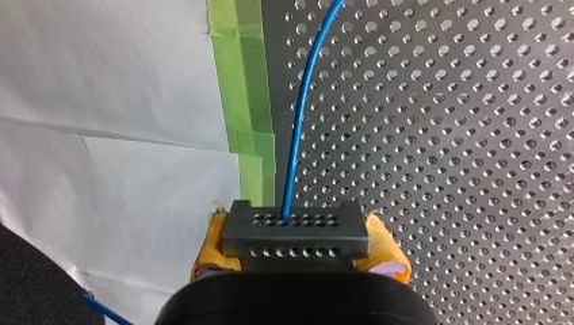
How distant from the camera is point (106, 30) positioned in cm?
40.2

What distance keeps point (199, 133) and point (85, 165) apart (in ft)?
0.560

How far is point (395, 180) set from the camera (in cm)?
40.3

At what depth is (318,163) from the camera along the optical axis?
416 mm

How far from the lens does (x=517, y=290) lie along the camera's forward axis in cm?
43.0

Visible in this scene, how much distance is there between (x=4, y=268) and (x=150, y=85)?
1.213 feet

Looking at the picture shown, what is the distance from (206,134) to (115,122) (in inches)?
4.40

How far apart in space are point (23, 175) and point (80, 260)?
152 millimetres

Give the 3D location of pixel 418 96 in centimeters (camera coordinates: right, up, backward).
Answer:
(11.6, 6.8, -36.2)

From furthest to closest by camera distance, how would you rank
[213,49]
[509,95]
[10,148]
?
[10,148] → [213,49] → [509,95]

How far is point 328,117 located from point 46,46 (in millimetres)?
307

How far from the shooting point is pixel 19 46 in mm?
442

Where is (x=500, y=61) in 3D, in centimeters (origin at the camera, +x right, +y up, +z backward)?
(17.1, 9.1, -33.2)

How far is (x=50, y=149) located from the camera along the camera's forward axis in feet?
1.643

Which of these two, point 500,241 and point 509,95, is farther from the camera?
point 500,241

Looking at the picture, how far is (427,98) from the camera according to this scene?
1.176 ft

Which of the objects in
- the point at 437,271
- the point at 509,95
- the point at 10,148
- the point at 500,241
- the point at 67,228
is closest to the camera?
the point at 509,95

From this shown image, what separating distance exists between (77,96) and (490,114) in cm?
42.3

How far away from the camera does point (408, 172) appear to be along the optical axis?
0.396m

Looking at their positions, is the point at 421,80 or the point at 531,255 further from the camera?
the point at 531,255

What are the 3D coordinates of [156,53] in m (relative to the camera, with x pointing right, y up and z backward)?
(-0.130, 0.118, -0.401)

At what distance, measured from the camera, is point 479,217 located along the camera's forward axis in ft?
1.317

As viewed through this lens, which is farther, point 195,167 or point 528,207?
point 195,167
